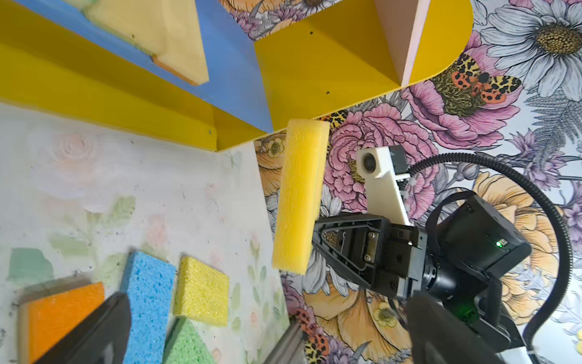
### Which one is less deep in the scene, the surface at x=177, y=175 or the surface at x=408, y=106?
The surface at x=177, y=175

